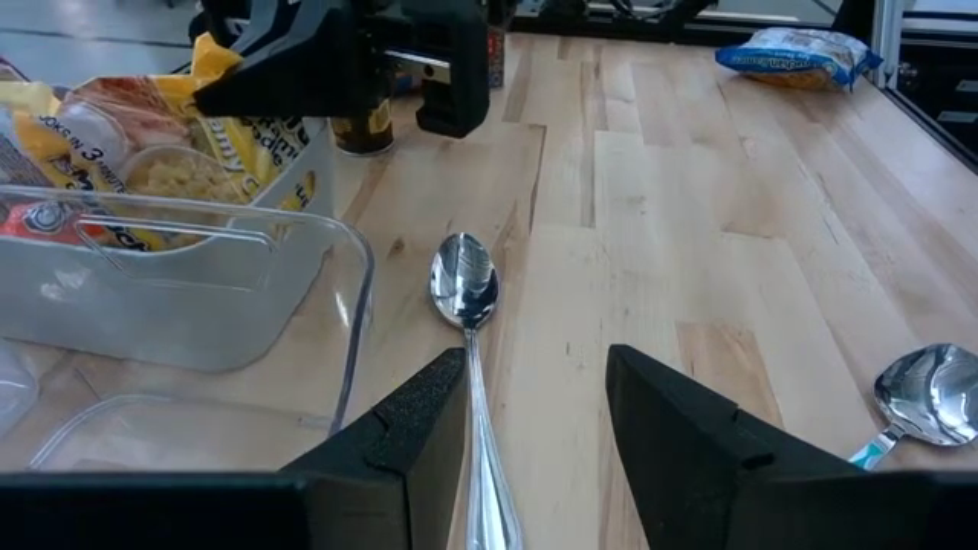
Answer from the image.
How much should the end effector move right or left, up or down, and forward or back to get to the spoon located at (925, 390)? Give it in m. 0.189 right, 0.070 down and 0.100 forward
